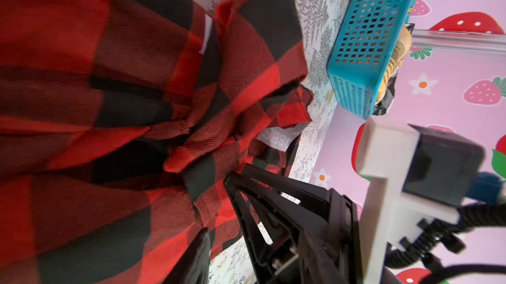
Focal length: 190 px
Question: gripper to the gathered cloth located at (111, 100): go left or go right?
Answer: Aligning the TCP with the gathered cloth located at (111, 100) requires a shift to the left.

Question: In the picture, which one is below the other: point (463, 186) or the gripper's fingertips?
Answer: In the picture, the gripper's fingertips are below point (463, 186).

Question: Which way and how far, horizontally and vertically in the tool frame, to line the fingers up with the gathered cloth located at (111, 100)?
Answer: Aligning the claw with the gathered cloth located at (111, 100) in the end effector's frame takes 0.063 m left and 0.062 m up.

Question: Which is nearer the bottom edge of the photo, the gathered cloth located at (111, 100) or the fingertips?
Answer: The fingertips are closer to the bottom edge than the gathered cloth located at (111, 100).

